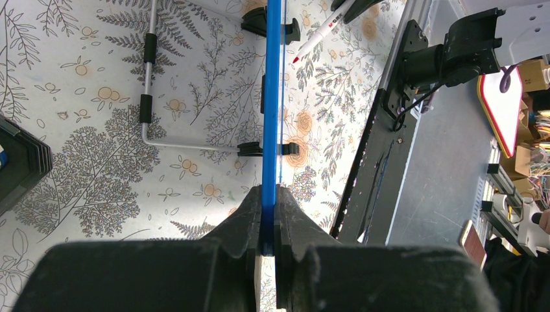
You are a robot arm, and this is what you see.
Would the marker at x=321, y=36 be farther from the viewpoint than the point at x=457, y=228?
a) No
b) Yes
a)
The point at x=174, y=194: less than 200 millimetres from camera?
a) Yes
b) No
b)
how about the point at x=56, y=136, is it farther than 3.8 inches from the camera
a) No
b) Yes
b)
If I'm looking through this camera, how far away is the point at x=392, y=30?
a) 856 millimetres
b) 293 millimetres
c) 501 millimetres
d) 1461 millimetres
c)
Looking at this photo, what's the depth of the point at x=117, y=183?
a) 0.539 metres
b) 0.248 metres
b)
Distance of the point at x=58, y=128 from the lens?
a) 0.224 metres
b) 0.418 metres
a)
